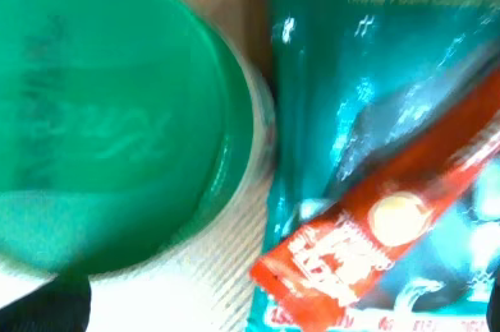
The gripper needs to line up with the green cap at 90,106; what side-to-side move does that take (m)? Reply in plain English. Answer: With respect to the gripper tips, the lateral displacement of the green cap at 90,106 is 0.034 meters left.
